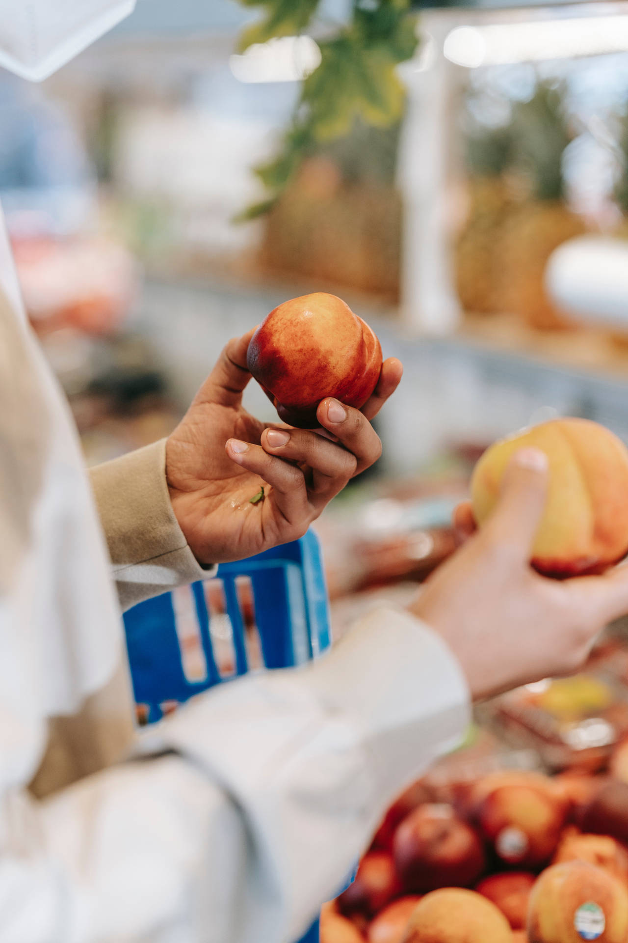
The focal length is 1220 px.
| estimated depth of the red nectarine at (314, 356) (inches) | 25.3 |
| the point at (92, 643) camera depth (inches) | 20.2 |
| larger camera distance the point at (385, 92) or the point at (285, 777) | point at (385, 92) |
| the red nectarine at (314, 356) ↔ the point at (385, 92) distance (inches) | 9.6 |
